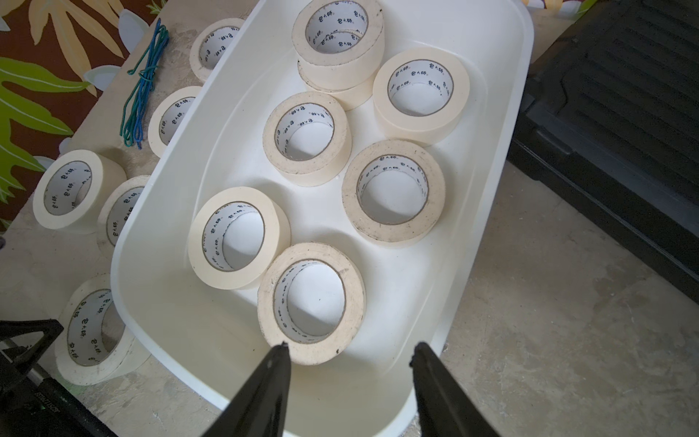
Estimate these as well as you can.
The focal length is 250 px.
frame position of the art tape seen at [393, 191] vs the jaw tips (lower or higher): higher
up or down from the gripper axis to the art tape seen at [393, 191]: down
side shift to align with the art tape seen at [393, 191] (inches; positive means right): 2.2
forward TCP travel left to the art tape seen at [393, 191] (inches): 9.2
